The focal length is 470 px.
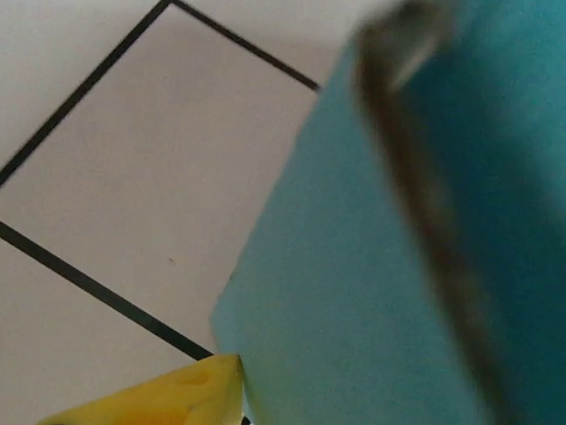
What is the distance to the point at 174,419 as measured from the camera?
7.1 cm

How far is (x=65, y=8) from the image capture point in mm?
160

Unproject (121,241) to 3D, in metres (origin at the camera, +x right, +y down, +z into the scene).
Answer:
(-0.049, 0.009, 0.139)

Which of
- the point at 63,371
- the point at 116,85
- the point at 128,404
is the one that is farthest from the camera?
the point at 116,85

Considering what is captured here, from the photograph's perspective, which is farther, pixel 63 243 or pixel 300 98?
pixel 300 98

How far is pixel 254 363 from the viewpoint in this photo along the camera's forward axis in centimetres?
10.0

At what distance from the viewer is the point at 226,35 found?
170 millimetres

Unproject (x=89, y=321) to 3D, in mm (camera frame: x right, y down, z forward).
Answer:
(-55, 31, 131)

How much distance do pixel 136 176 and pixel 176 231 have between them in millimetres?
22

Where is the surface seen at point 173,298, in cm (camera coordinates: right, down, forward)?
(-3.2, 2.5, 13.7)

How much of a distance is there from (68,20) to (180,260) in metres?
0.09

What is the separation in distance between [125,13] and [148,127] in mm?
46

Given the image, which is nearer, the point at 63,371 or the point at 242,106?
the point at 63,371

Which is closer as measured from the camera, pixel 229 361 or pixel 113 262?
pixel 229 361

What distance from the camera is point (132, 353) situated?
0.13 meters

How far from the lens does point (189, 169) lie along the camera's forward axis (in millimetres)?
151

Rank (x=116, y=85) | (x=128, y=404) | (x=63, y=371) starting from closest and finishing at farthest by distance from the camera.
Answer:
1. (x=128, y=404)
2. (x=63, y=371)
3. (x=116, y=85)

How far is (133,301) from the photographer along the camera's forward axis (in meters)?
0.14

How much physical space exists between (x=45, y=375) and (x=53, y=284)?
0.02 metres

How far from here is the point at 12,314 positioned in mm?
127

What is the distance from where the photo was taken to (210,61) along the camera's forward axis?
6.50 inches

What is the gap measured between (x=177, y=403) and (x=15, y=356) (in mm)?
77
